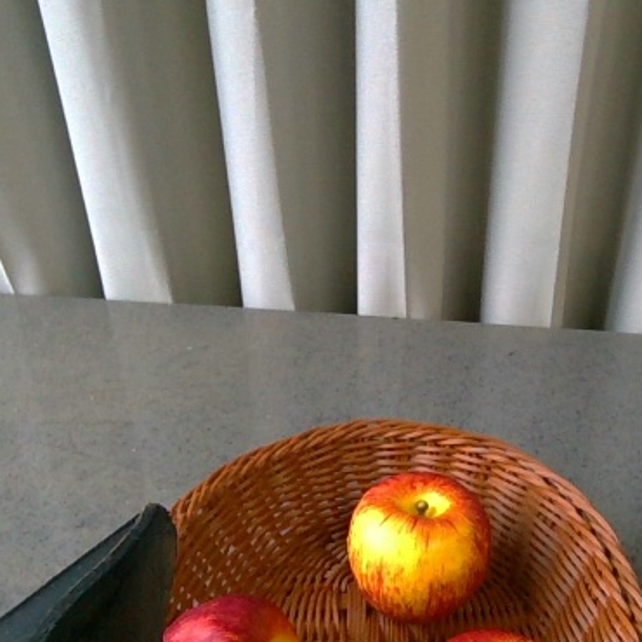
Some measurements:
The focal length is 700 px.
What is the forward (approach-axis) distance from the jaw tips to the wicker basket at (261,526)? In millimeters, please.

226 mm

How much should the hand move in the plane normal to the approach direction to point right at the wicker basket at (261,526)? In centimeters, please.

left by 8.0 cm, then down by 19.9 cm

